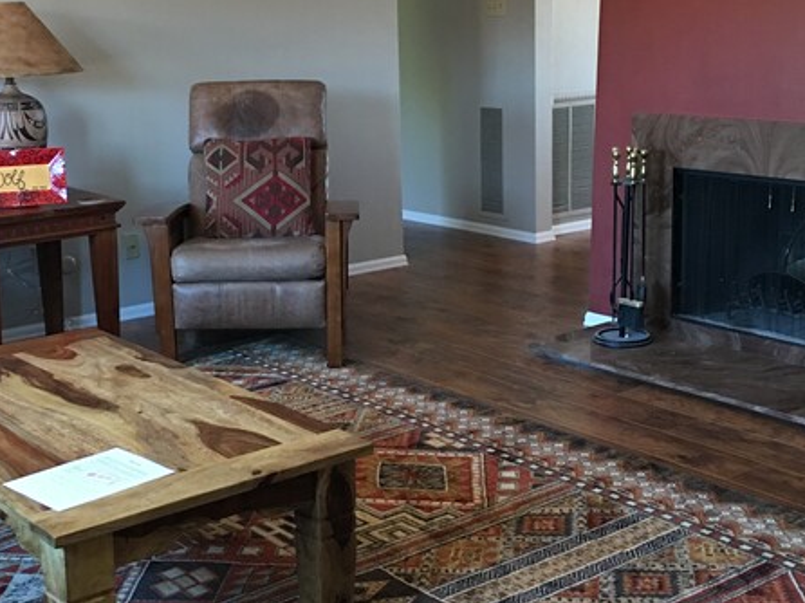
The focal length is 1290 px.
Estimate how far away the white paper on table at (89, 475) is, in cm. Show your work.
Endpoints: (7, 486), (173, 470)
Real size: about 32.7 cm
Apparent size = sqrt((173 - 7)^2 + (486 - 470)^2) = 167 px
Depth = focal length * real size / apparent size = 1290 * 32.7 / 167 = 252.6 cm
